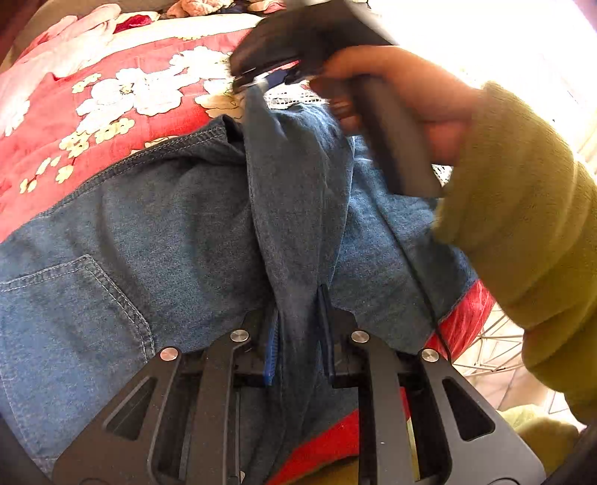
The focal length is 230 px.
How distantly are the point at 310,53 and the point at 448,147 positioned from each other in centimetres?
9.8

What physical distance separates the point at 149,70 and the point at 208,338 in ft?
1.172

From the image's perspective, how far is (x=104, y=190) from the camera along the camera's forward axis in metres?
0.098

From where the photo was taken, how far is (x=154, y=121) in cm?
16.2

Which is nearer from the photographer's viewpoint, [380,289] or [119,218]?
[119,218]

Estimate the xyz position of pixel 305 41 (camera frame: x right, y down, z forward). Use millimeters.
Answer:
(4, -114, 97)

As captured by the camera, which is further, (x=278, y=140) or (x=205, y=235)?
(x=278, y=140)

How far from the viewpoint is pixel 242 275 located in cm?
10.3

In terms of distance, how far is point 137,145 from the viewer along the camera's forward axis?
0.145 m

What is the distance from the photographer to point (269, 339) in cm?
7.4

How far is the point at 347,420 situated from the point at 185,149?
0.183 meters

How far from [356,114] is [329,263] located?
9.3 cm

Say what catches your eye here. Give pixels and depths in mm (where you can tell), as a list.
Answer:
- blue denim pants [156, 231]: 99 mm
- olive-green sleeve [529, 209]

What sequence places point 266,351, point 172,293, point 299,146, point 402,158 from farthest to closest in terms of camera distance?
1. point 299,146
2. point 402,158
3. point 172,293
4. point 266,351

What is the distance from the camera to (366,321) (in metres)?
0.122

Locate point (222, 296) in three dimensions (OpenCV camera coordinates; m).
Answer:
(-0.034, 0.026, 0.098)

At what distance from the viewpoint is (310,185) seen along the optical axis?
0.126m

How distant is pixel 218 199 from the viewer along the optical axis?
0.383 ft
